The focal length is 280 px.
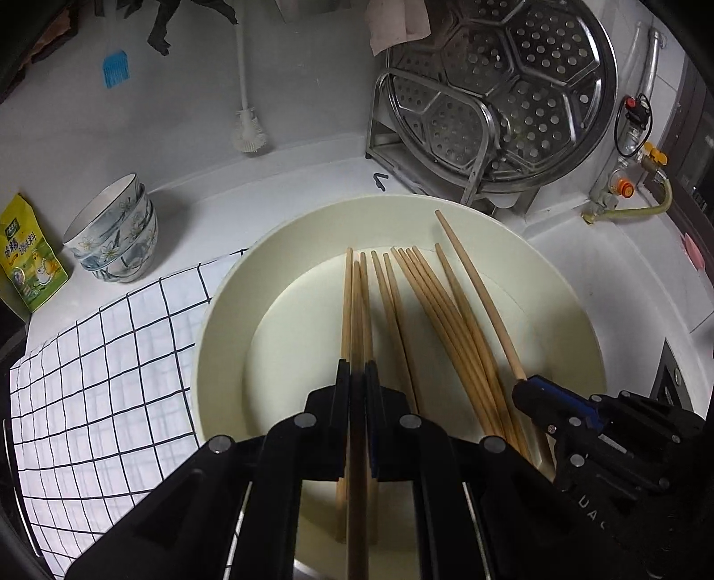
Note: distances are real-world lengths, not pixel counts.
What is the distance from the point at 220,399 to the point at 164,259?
0.227 metres

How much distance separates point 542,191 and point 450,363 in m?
0.265

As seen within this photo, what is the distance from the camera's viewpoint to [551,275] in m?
0.196

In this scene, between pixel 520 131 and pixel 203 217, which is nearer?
pixel 520 131

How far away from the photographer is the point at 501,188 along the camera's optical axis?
0.240 meters

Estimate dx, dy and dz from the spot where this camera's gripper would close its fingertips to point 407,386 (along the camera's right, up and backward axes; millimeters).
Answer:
(37, -28, -57)

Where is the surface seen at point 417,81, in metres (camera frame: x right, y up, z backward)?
(0.072, 0.256, -0.241)

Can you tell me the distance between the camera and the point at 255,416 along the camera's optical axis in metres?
0.169

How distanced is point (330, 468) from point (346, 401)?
0.088ft

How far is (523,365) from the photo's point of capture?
20.2 cm

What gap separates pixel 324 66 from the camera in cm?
26.8

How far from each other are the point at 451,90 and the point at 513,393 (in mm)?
284

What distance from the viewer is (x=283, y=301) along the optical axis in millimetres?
221

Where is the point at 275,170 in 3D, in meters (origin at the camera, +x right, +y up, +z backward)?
(-0.121, 0.192, -0.363)

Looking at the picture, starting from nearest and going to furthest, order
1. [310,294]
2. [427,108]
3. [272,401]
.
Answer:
[272,401]
[310,294]
[427,108]

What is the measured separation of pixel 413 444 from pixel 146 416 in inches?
9.24

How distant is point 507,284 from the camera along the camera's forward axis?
24.0 centimetres

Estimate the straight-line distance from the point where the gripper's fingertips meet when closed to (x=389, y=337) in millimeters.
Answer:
84

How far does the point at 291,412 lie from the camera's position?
0.571 feet

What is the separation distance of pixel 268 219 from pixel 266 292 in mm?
151

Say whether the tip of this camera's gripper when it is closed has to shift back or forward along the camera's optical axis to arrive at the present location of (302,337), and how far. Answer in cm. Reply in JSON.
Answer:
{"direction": "forward", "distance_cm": 7.5}

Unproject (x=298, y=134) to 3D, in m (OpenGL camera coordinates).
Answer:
(-0.085, 0.243, -0.343)

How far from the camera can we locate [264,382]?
0.604ft

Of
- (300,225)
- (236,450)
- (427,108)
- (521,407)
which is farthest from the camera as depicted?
(427,108)

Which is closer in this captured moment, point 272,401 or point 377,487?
point 377,487

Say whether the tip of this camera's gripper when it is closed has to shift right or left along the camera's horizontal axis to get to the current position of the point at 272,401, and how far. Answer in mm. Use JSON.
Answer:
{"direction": "left", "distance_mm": 59}

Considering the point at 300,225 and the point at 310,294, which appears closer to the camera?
the point at 300,225
